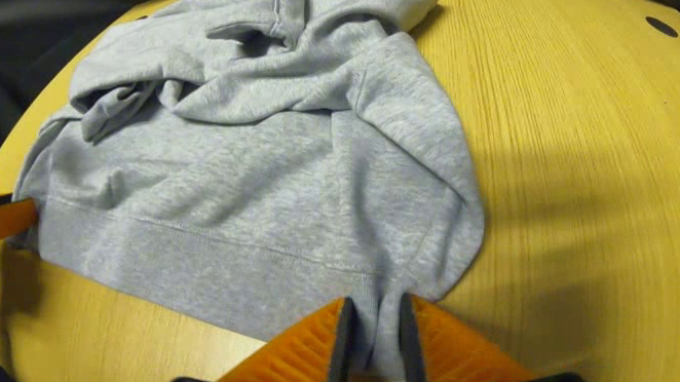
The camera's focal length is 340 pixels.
Range to the spot at [284, 292]?
Answer: Approx. 6.0 inches.
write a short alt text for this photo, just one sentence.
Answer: orange and black gripper fingers hold the edge of a crumpled grey garment on a wooden table.
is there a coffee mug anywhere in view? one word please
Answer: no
Find the depth of the round table located at [637, 183].
Answer: Approx. 5.9 inches.
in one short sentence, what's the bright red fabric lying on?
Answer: the fabric is actually grey, and it's lying on a wooden table.
Guess how far the spot at [559, 192] is from the lens.
Answer: Approx. 6.4 inches.
Tell me whether the sweatshirt located at [255, 173] is closer to the camera than the spot at [344, 361]. True or false?
Answer: False.
